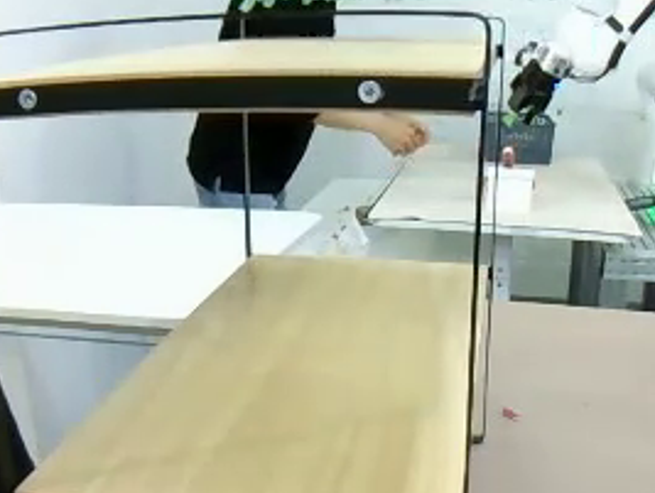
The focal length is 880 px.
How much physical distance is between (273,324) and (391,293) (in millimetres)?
106

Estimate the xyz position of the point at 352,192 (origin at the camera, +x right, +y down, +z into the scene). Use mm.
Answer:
(76, -175, 2827)

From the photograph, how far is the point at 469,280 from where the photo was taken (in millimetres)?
669

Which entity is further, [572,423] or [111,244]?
[111,244]

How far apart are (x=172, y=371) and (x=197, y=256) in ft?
2.814

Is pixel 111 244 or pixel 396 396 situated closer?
pixel 396 396

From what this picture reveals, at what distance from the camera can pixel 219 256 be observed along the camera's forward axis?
135.1 cm

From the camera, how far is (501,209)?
200.3 centimetres

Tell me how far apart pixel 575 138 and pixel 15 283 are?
8.491ft

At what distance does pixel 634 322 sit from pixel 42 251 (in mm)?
926

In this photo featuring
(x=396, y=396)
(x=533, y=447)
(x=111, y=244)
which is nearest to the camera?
(x=396, y=396)

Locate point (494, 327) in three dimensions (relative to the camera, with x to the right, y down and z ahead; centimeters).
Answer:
(19.7, 9.3, 103.3)

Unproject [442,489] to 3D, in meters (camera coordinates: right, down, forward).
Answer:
(0.050, 0.104, 0.369)

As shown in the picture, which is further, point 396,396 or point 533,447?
point 533,447

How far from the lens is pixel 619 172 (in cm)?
335.4

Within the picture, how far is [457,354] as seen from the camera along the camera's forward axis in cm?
52.3

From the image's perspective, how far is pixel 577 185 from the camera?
2.325 meters

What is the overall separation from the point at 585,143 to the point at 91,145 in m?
1.902

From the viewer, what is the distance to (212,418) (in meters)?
0.443

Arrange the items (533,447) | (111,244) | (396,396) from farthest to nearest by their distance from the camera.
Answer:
(111,244)
(533,447)
(396,396)

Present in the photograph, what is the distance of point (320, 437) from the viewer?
0.420 metres

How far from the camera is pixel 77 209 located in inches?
68.61

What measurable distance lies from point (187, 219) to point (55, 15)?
88.6cm
